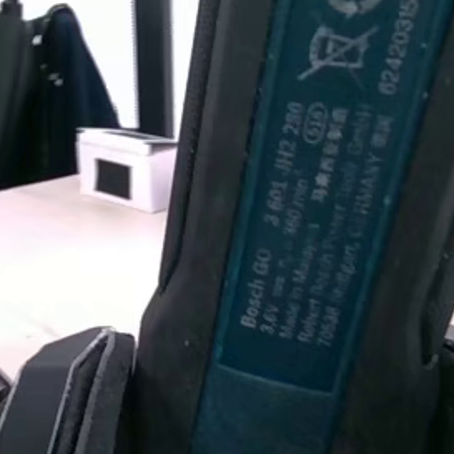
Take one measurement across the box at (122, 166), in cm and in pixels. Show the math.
True size: about 8.0 cm
Edge pixels: (117, 202), (129, 129)
Size in pixels = sqrt((129 - 117)^2 + (202 - 129)^2) = 74 px
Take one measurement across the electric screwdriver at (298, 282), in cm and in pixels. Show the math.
True size: about 3.1 cm
Edge pixels: (166, 242), (445, 328)
Size in pixels = sqrt((445 - 166)^2 + (328 - 242)^2) = 292 px
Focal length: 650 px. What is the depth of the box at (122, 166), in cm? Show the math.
Depth = focal length * true size / size in pixels = 650 * 8.0 / 74 = 70.3 cm
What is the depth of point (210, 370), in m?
0.07
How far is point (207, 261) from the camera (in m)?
0.07
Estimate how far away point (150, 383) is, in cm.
7.7
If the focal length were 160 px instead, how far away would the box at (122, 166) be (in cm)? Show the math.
Depth = focal length * true size / size in pixels = 160 * 8.0 / 74 = 17.3 cm
